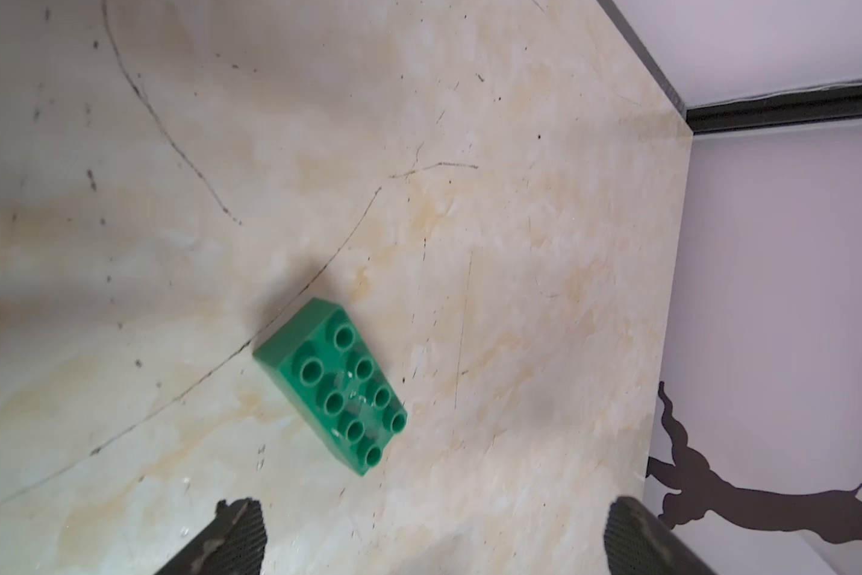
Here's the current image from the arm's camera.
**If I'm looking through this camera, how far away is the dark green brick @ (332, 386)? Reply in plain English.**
The depth is 14.7 cm.

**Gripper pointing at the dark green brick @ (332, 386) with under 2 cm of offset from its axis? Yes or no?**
no

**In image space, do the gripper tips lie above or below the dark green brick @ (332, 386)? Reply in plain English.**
In the shot, the gripper tips are below the dark green brick @ (332, 386).

